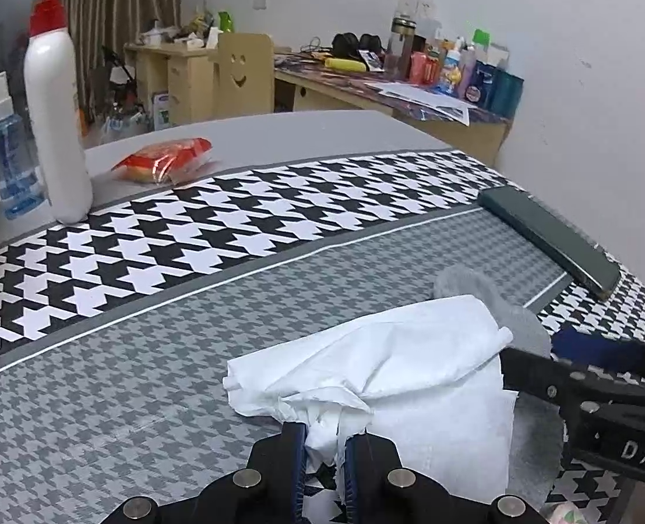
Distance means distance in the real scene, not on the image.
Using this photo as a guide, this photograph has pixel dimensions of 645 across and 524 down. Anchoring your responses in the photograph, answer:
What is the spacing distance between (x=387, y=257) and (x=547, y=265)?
15.7 centimetres

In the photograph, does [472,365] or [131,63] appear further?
[131,63]

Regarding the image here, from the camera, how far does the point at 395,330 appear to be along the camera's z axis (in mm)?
130

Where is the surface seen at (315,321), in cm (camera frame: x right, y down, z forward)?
(-0.4, 3.0, 18.0)

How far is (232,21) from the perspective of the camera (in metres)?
2.016

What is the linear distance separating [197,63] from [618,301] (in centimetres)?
172.2

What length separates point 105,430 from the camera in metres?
0.114

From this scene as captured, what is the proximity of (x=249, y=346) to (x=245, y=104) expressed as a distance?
105.0 cm

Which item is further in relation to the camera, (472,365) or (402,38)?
(402,38)

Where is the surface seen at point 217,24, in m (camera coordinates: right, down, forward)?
(-0.750, -1.783, 2.134)

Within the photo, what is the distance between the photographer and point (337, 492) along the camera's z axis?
0.111 meters

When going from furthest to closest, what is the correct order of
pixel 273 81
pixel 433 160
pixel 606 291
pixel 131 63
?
pixel 131 63 → pixel 273 81 → pixel 433 160 → pixel 606 291

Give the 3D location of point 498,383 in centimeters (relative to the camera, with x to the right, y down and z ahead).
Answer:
(6.8, 4.5, 12.1)

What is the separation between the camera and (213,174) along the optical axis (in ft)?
0.965

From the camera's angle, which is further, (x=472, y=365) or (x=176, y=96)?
(x=176, y=96)

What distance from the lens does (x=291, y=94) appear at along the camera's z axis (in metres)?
0.996

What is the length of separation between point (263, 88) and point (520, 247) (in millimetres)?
880

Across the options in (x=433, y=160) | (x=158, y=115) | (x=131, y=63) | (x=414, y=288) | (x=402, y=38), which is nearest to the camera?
(x=414, y=288)

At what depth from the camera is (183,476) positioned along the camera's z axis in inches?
4.23

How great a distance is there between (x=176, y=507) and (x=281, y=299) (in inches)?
5.18

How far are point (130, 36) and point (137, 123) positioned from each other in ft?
4.980

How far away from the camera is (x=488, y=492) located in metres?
0.093

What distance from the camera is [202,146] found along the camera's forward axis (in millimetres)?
291
